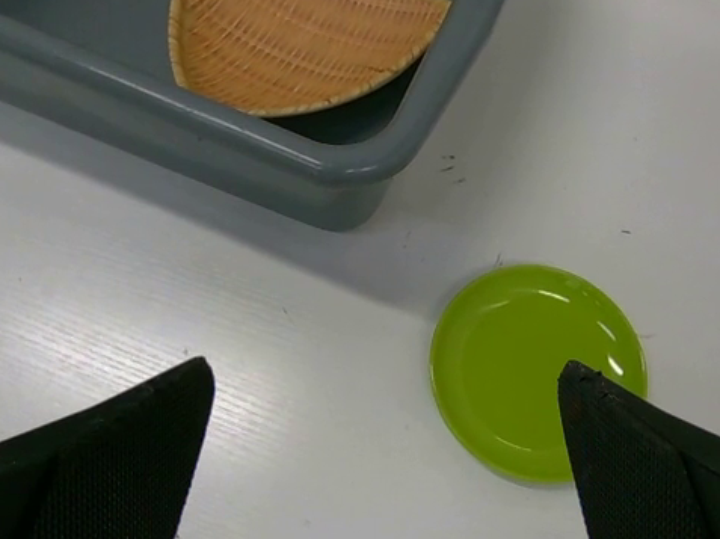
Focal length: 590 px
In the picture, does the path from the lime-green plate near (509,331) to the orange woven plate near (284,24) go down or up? Up.
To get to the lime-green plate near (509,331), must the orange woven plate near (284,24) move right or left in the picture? Right.
